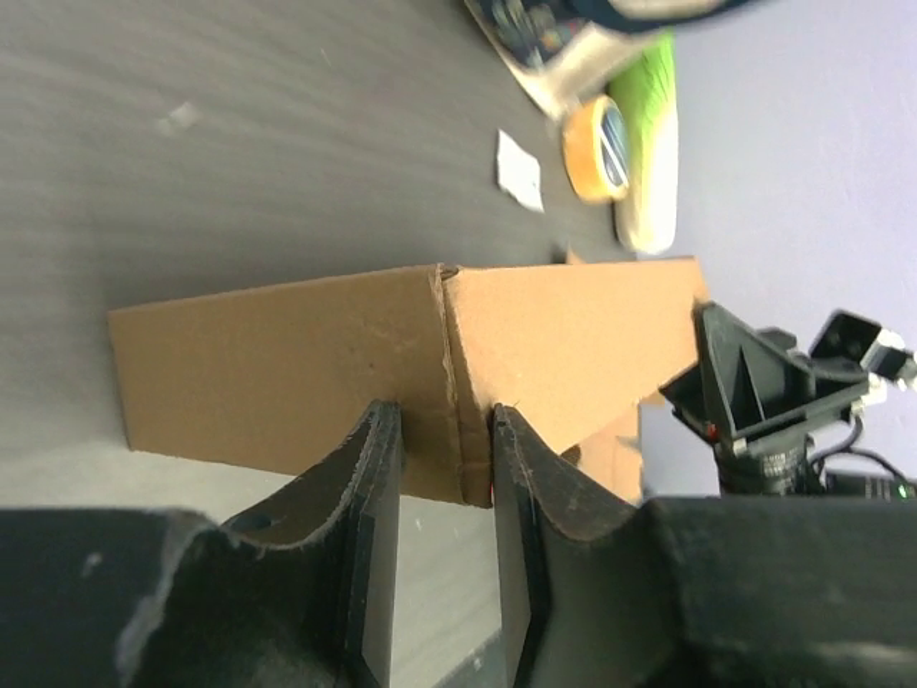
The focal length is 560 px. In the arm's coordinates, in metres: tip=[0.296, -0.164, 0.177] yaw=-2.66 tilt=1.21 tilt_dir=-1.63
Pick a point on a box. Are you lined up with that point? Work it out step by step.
Box: at (255, 379)
Spot straight below the gripper: (147, 401)
Offset right in the image ≈ -0.015 m, after correcting for the viewing angle (in raw pixels, the point is right of the landing spot)
Offset up in the image ≈ 0.010 m
Image right, in the arm's axes = (cos(yaw), sin(yaw)) = (cos(-2.66), sin(-2.66)) = (-0.886, -0.463)
Image up, in the arm's axes = (-sin(yaw), cos(yaw)) = (0.463, -0.886)
Move = offset right × image right + offset up × image up = -0.015 × (-0.886, -0.463) + 0.010 × (0.463, -0.886) = (0.018, -0.002) m
Goal = tip + move = (0.296, -0.164) + (0.018, -0.002) = (0.314, -0.166) m
Length of the move = √(0.018² + (-0.002)²) = 0.018 m
Lined up (within 0.02 m)? 0.018 < 0.02, so yes
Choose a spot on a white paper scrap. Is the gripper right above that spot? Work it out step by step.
White paper scrap: at (517, 165)
Spot straight below the gripper: (147, 401)
Offset right in the image ≈ 0.313 m
Offset up in the image ≈ 0.201 m
Image right, in the arm's axes = (cos(yaw), sin(yaw)) = (cos(-2.66), sin(-2.66)) = (-0.886, -0.463)
Image up, in the arm's axes = (-sin(yaw), cos(yaw)) = (0.463, -0.886)
Move = offset right × image right + offset up × image up = 0.313 × (-0.886, -0.463) + 0.201 × (0.463, -0.886) = (-0.184, -0.323) m
Goal = tip + move = (0.296, -0.164) + (-0.184, -0.323) = (0.112, -0.487) m
Length of the move = √((-0.184)² + (-0.323)²) = 0.372 m
Lined up (within 0.02 m)? 0.372 ≥ 0.02, so no
